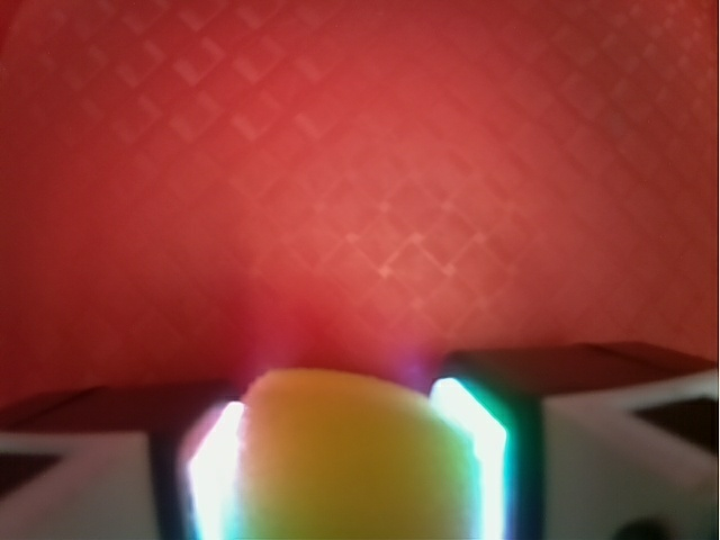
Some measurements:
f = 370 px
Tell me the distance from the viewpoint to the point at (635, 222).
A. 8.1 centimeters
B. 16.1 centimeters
A
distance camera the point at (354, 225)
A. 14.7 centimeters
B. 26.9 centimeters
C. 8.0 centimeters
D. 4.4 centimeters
C
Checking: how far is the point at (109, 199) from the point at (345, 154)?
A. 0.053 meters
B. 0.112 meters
A
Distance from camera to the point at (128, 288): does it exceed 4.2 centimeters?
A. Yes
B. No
A
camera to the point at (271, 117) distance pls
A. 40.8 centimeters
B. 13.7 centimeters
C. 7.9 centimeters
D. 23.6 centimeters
C
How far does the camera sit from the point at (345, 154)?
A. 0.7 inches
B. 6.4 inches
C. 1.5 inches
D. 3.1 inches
D
